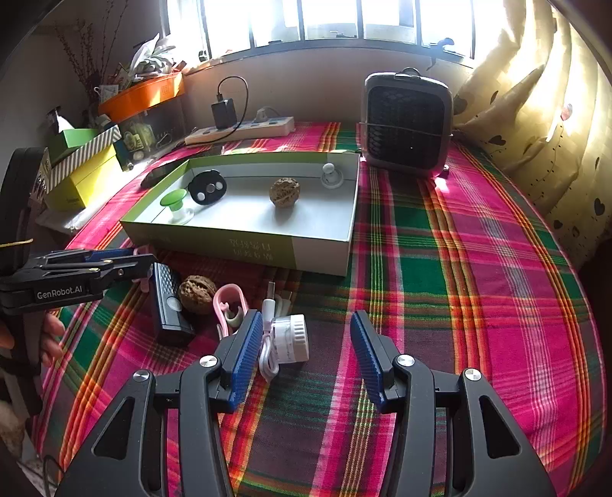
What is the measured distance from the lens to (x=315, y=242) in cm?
15.2

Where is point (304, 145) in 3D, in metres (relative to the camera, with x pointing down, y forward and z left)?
(-0.193, 0.378, 0.001)

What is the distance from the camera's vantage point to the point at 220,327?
133mm

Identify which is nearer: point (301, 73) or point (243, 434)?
point (243, 434)

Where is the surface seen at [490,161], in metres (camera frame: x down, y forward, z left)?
(-0.194, 0.342, -0.382)

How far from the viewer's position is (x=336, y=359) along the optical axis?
12.9 cm

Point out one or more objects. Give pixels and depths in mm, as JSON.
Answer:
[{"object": "shallow green-and-white box", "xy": [268, 250], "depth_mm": 169}, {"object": "pink clip", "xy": [228, 298], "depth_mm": 151}, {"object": "black bar", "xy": [168, 302], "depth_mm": 141}]

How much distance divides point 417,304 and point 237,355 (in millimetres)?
125

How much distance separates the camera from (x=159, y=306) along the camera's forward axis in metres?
0.133

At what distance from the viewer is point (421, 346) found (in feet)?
0.421

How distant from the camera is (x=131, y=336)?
0.470 ft

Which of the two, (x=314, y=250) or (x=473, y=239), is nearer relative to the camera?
(x=314, y=250)

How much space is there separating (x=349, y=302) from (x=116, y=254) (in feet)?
0.698

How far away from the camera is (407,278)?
6.51 inches

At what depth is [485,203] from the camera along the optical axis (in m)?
0.231

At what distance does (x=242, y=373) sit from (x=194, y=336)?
8.4 centimetres

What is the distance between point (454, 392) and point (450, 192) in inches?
10.28

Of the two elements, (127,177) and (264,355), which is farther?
(127,177)
